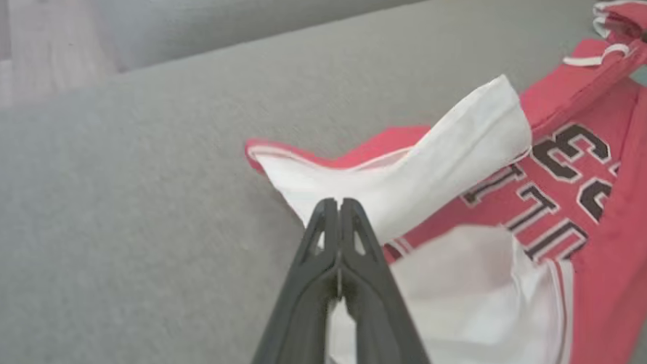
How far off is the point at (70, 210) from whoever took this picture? 8.5 inches.
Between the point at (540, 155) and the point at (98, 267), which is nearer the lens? The point at (98, 267).
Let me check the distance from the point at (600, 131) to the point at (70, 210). 15.9 inches.
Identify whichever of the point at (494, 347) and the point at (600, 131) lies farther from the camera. The point at (600, 131).
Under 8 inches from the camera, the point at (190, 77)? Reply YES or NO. NO.
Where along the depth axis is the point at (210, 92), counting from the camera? 11.7 inches.
